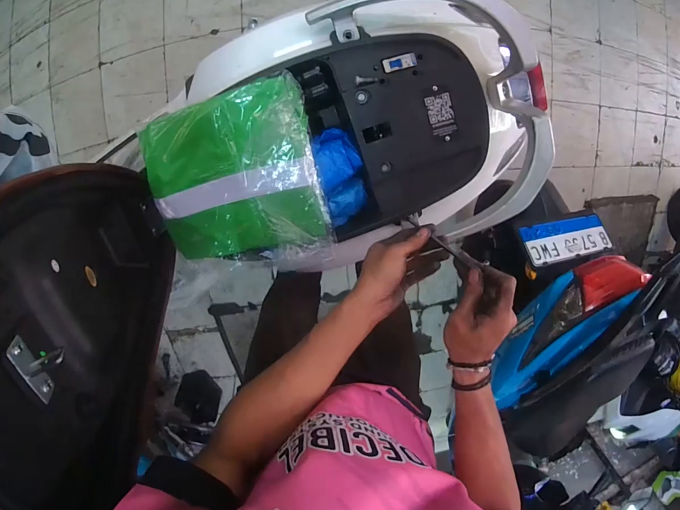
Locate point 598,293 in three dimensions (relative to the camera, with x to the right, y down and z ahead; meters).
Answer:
(0.518, 0.087, 0.569)

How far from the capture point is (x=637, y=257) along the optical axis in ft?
5.175

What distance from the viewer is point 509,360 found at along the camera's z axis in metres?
0.794

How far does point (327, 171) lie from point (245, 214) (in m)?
0.133

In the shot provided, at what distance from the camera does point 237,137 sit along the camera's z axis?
44.3 cm

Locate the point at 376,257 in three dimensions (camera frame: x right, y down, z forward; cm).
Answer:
(4.7, 0.4, 45.6)

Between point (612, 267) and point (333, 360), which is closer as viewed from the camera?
point (333, 360)

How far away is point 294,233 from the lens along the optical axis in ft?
1.675

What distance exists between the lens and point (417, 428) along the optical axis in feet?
1.526

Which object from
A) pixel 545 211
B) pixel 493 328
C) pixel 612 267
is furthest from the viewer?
pixel 545 211

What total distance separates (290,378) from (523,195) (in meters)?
0.402

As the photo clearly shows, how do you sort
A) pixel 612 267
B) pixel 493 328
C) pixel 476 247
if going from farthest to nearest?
pixel 476 247 > pixel 612 267 > pixel 493 328

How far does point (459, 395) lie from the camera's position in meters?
0.415

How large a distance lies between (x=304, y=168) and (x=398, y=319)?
409 mm

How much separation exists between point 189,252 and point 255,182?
0.192 meters

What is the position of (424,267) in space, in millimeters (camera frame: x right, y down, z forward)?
(114, 18, 469)

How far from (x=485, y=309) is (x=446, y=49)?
358mm

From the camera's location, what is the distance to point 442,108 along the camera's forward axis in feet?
1.447

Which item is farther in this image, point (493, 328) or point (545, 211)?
point (545, 211)

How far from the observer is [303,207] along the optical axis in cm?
49.3

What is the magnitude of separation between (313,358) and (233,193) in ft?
0.831

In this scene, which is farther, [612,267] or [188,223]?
[612,267]

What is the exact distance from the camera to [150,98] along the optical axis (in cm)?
107.7
